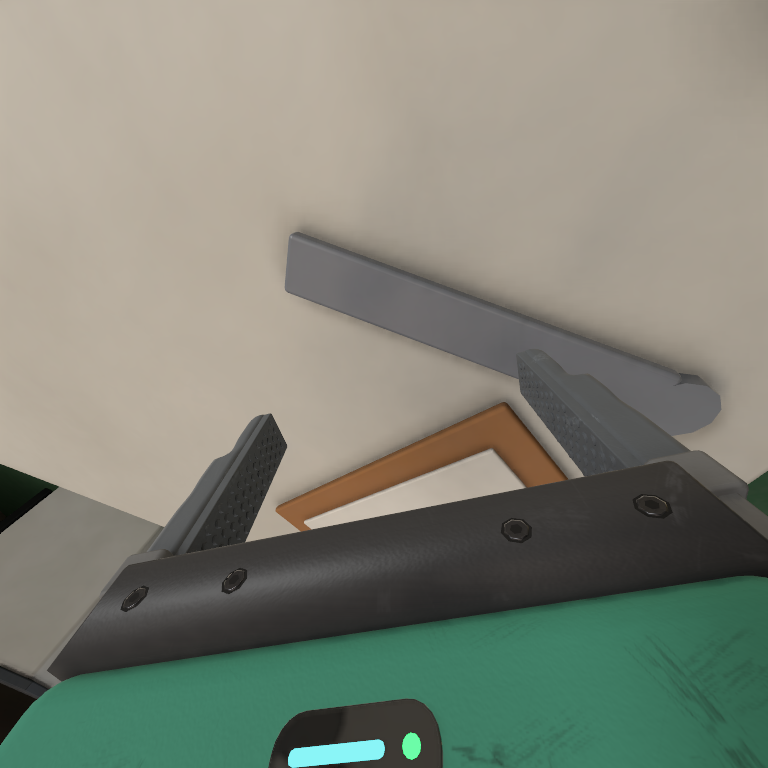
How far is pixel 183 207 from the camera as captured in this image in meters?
0.196

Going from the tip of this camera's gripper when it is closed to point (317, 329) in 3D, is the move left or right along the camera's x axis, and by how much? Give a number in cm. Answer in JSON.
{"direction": "left", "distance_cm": 4.8}

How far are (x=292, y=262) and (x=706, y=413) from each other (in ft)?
0.778

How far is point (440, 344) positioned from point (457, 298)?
2.9 centimetres

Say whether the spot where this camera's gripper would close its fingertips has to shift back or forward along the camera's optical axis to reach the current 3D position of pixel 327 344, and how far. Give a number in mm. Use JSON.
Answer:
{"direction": "forward", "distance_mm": 73}

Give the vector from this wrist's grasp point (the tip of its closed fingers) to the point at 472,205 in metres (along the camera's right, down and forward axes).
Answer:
(0.038, -0.093, 0.007)

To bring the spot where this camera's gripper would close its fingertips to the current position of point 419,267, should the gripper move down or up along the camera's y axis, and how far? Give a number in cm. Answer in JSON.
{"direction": "up", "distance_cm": 7.2}

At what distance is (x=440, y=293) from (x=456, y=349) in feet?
0.112

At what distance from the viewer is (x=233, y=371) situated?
0.862 feet

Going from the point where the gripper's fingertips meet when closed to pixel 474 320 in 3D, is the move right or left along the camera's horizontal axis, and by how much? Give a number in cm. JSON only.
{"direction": "right", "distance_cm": 4.4}

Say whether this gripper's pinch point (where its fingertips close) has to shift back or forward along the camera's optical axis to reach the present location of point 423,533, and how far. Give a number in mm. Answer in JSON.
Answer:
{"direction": "back", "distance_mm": 94}

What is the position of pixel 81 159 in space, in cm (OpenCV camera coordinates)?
(-17.6, -13.1, 19.5)

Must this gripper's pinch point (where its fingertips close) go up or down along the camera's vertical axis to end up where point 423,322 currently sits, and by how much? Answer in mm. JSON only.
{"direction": "up", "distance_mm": 43}

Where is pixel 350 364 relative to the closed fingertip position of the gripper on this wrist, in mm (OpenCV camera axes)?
(-27, -22, 78)

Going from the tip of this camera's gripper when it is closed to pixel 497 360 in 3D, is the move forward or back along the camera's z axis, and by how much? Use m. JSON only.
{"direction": "forward", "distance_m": 0.038}

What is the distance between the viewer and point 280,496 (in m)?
0.349

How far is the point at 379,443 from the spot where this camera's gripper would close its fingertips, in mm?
122

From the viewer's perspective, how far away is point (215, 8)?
142mm

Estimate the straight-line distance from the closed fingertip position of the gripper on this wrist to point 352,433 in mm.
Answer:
124

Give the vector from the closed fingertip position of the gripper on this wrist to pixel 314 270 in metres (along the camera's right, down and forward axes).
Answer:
(-0.043, -0.072, 0.035)
